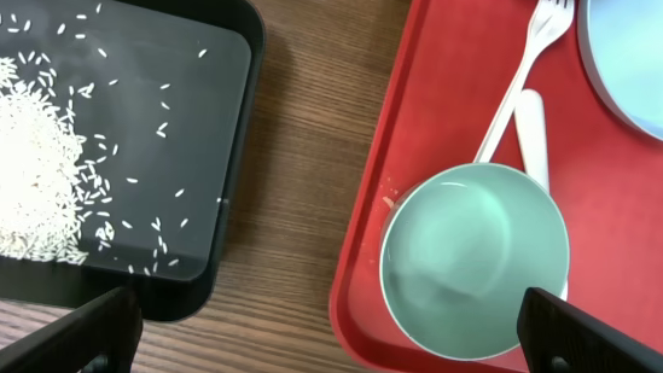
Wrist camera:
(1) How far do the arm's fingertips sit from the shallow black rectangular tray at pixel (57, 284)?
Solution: roughly 209 millimetres
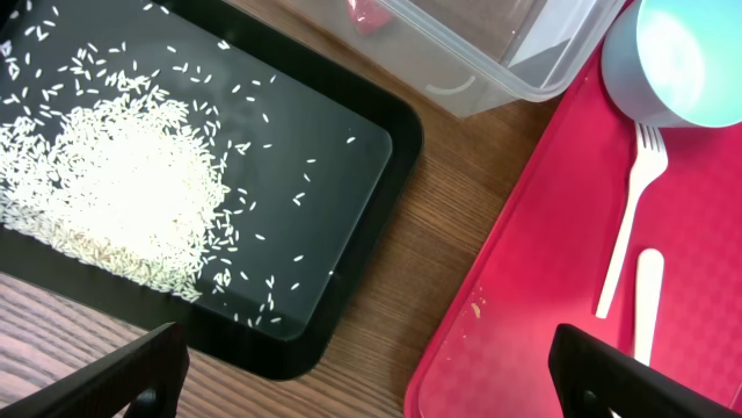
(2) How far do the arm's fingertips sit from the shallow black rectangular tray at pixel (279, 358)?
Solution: roughly 170 millimetres
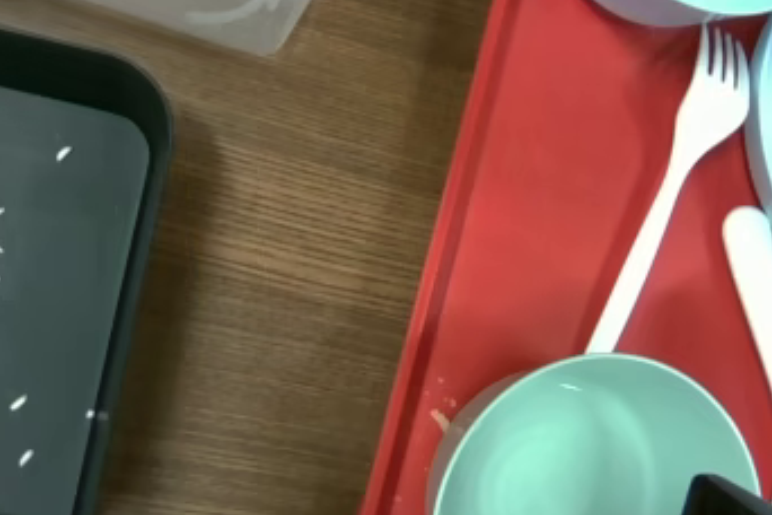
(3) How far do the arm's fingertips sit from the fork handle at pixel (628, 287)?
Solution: roughly 231 millimetres
